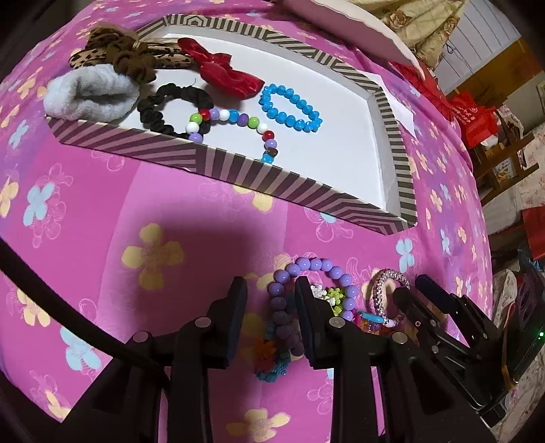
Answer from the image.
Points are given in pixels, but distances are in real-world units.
I want to know how far point column 322, row 209 is from point column 125, row 322. ~160 millimeters
How far does point column 245, row 109 lie from the point of view of this shot? ~168 millimeters
what is distance of point column 335, row 214 to the camera ~162 millimeters
How much distance separates the camera from point column 322, row 209? ~157 millimeters
Which is at a greater distance from the camera, point column 131, row 94 or point column 281, row 62? point column 281, row 62
How long would a straight line from point column 335, row 214 to point column 281, row 62 be? ~218 millimeters
what's the real distance point column 131, row 94 to point column 383, row 330 ~291 millimeters
If I'm looking through this camera, how far away is point column 125, row 322? ~96 millimeters
